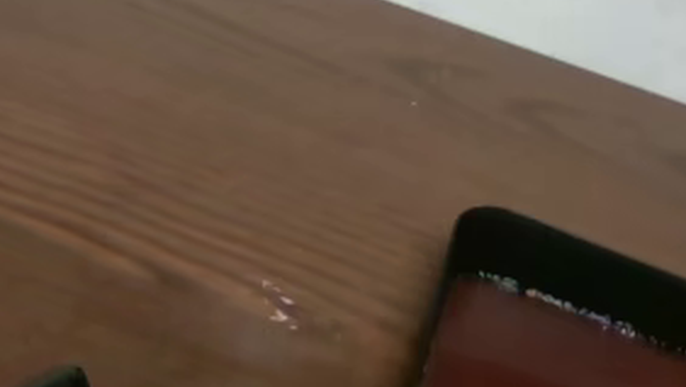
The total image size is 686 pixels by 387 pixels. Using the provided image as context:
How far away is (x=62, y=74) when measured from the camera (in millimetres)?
418

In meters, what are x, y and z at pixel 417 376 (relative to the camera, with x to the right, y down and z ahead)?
(0.029, 0.069, 0.306)

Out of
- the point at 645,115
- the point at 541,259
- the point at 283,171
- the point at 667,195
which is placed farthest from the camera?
the point at 645,115

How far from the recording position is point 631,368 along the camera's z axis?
343mm

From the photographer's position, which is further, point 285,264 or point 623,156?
point 623,156

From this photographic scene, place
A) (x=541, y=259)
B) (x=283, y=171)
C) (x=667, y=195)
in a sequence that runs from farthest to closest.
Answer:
(x=667, y=195) > (x=283, y=171) > (x=541, y=259)

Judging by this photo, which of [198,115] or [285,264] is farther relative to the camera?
[198,115]

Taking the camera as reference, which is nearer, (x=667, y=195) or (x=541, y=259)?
(x=541, y=259)

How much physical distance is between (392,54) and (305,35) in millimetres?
59

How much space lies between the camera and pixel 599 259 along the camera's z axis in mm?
335

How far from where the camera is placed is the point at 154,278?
328 millimetres

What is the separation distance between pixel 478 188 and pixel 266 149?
11.6 centimetres

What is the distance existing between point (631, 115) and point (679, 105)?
63 mm

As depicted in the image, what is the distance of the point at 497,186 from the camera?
1.432 feet

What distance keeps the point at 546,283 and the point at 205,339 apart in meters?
0.149

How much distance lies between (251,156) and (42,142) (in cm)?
9.6

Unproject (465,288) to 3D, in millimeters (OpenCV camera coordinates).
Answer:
(56, 42, 356)

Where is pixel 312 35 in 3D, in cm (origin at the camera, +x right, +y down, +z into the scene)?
(-1.8, -10.4, 51.8)

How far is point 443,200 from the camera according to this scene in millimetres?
413

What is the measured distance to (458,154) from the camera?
45.2 cm

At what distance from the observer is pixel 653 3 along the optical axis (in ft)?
1.793

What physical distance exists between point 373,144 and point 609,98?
0.721ft

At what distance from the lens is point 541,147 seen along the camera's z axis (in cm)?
47.9
